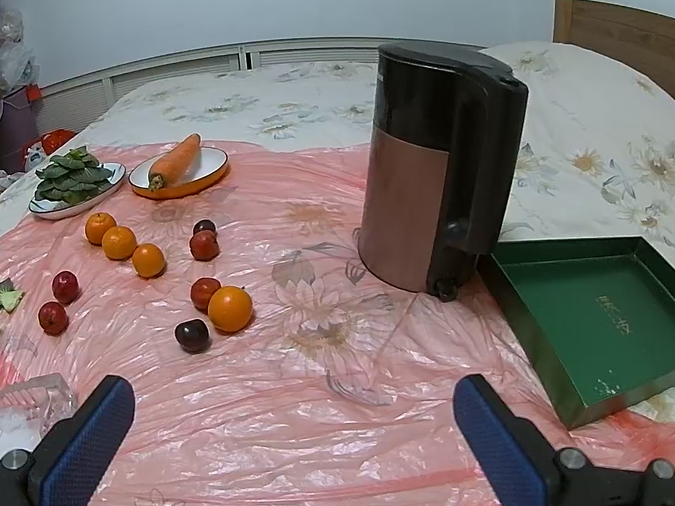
Does the large orange at column 230, row 305 span less than 0.027m in width?
No
In the wrist camera image, does the green tray at column 607, row 321 need to be moved right or left to be at the dark fruit at column 192, row 338?
left
in this photo, which way does the green tray at column 607, row 321 have to slide to end up at the large orange at column 230, row 305: right or left?
left
